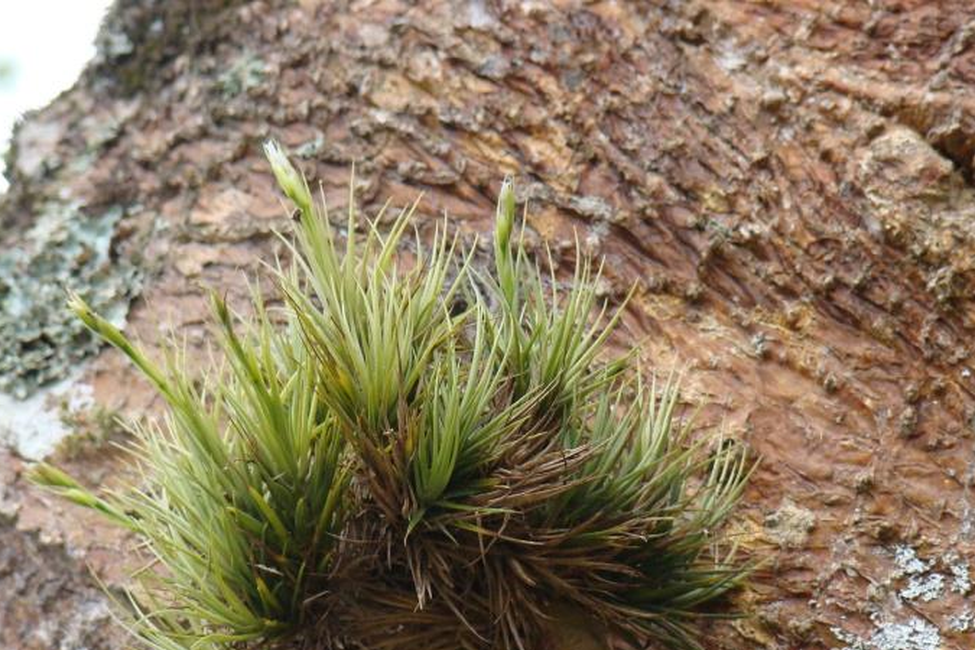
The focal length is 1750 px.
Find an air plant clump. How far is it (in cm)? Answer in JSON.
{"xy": [410, 480], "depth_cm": 32.4}
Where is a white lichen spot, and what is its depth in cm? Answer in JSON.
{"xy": [32, 418], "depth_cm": 42.1}
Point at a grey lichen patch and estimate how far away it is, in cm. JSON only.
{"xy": [893, 647], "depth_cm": 34.0}
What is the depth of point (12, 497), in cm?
41.1
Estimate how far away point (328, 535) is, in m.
0.33
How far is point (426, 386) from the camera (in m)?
0.33
